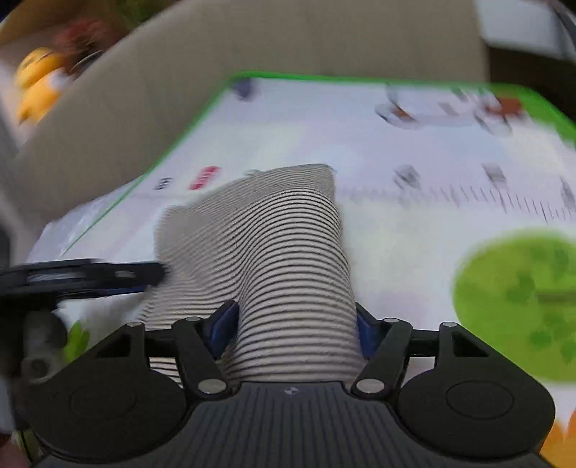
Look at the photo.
Looking at the surface at (385, 284) and the surface at (256, 262), the one further back is the surface at (385, 284).
In this photo, of the surface at (313, 237) and the surface at (416, 428), the more distant one is the surface at (313, 237).
In camera coordinates, the surface at (282, 298) has a depth of 0.11 meters.
Out of the surface at (277, 212) and the surface at (392, 206), closest to the camera is the surface at (277, 212).
The segment joining the surface at (256, 262) and the surface at (277, 212) has a length of 0.03 meters.
